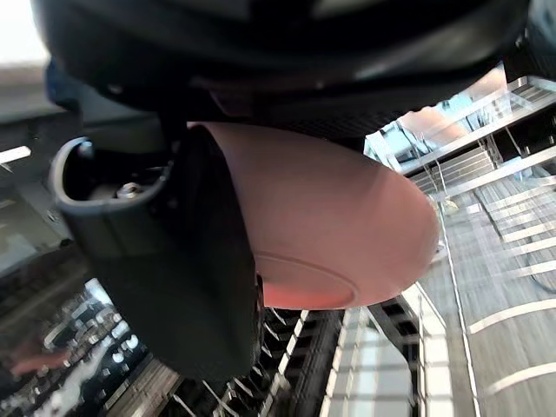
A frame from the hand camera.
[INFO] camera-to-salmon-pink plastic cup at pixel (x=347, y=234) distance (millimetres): 85
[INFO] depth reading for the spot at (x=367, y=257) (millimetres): 91
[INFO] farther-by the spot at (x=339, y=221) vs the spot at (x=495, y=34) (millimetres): 39
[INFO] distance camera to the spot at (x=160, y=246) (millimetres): 49
